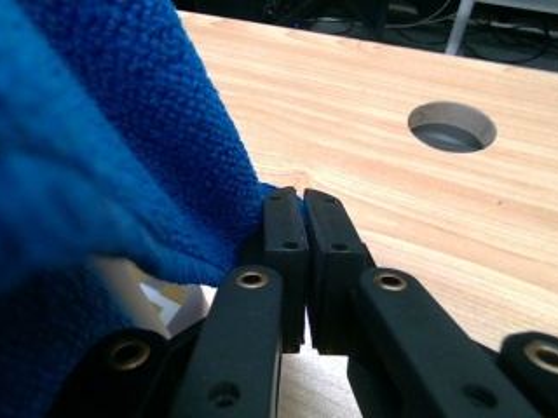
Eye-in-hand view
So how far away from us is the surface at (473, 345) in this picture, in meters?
Roughly 0.055 m.

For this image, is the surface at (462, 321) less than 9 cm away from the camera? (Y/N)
N

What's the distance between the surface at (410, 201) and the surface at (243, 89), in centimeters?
It comes to 14.3 cm.

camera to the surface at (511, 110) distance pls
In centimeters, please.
Maybe 23.6 cm.

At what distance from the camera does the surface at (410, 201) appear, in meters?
Around 0.193 m.

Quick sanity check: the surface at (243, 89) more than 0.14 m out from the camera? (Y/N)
Y

